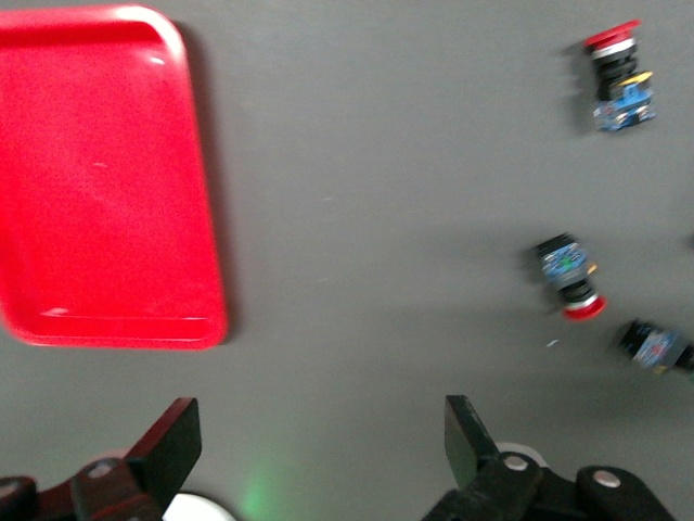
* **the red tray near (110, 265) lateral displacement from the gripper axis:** 0.259 m left
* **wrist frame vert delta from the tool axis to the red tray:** 0.035 m up
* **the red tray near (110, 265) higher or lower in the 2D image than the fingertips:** higher
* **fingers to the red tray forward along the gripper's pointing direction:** 0.306 m
